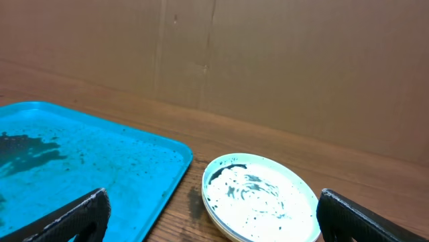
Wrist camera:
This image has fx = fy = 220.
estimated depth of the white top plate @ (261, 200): 0.34 m
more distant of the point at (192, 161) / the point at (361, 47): the point at (361, 47)
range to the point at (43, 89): 0.60 m
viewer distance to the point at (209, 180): 0.35 m
